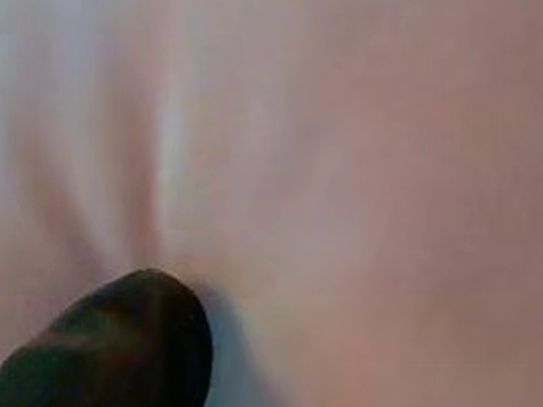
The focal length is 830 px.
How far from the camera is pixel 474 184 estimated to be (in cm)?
8.5

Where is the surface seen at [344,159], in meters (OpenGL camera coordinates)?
(0.008, 0.005, -0.092)

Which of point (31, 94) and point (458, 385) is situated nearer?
point (458, 385)

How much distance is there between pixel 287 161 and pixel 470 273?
0.026 meters

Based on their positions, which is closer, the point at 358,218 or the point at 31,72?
the point at 358,218

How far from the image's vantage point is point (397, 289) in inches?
3.28

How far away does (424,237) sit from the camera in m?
0.085

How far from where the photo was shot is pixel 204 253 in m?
0.100

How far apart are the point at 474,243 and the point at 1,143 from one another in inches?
2.58

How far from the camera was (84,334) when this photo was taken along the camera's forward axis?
85 mm

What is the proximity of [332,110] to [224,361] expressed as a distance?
3.0cm

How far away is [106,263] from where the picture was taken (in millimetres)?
108

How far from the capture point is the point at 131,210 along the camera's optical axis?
0.107 metres

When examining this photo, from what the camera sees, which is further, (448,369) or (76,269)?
(76,269)

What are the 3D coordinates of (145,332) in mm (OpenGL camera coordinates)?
(-13, -13, -87)

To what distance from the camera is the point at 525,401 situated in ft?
0.243

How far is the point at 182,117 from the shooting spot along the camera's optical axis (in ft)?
0.347

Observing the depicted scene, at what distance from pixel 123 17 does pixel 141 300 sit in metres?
0.041

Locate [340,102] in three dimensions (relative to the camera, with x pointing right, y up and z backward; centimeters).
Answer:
(0.8, 1.1, -9.4)

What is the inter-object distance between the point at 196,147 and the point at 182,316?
0.022 metres
